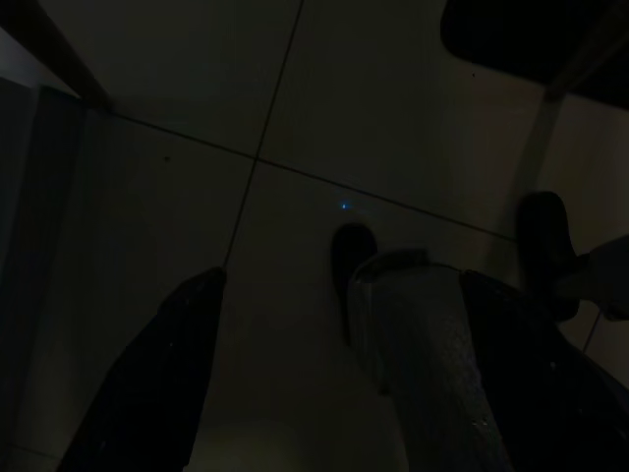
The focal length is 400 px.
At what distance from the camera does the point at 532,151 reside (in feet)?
1.94

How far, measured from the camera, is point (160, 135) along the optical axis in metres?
0.58

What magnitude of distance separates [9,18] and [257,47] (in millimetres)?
303

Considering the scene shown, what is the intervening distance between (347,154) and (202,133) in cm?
21.9

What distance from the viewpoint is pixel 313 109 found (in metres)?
0.58

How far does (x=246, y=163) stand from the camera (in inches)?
23.26

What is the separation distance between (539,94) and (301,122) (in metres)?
0.36

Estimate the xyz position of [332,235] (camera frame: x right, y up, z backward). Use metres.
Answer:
(0.021, 0.004, -0.605)

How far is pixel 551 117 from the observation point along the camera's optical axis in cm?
58.6

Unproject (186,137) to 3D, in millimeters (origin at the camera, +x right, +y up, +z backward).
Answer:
(-199, 151, -585)

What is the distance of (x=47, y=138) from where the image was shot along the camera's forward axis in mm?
527

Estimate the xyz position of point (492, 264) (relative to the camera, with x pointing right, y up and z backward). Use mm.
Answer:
(273, -41, -615)

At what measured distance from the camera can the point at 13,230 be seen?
20.74 inches

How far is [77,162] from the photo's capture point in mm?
587

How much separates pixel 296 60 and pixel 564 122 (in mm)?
412

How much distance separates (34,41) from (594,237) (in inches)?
30.36

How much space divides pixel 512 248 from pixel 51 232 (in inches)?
28.01

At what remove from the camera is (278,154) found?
0.59m
